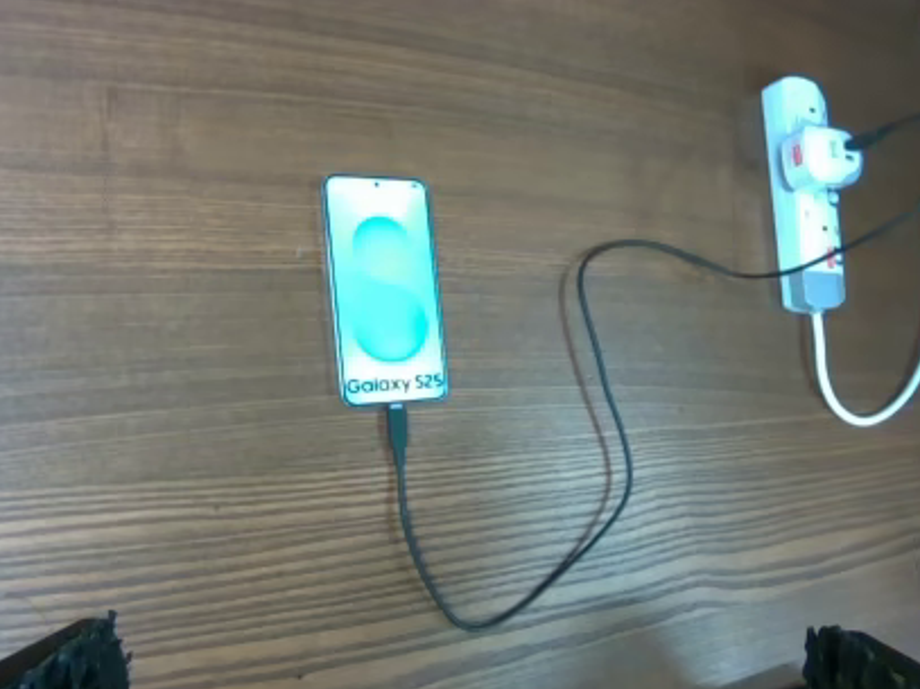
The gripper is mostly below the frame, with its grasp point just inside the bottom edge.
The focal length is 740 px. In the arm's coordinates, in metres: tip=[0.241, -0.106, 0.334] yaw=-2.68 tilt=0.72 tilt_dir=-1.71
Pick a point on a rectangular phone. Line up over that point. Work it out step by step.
Rectangular phone: at (376, 206)
Where the gripper would land: (198, 530)
Gap right in the picture ≈ 0.095 m
Gap up in the picture ≈ 0.203 m
Picture right, in the arm's axes = (cos(yaw), sin(yaw)) = (cos(-2.68), sin(-2.68)) = (-0.895, -0.445)
Picture up, in the arm's axes = (-sin(yaw), cos(yaw)) = (0.445, -0.895)
Move = gap right * picture right + gap up * picture up = 0.095 * (-0.895, -0.445) + 0.203 * (0.445, -0.895) = (0.005, -0.224) m
Target = tip + move = (0.241, -0.106) + (0.005, -0.224) = (0.246, -0.330) m
Length of the move = sqrt(0.005^2 + (-0.224)^2) = 0.224 m
Lined up before the move (within 0.02 m)? 0.224 >= 0.02, so no
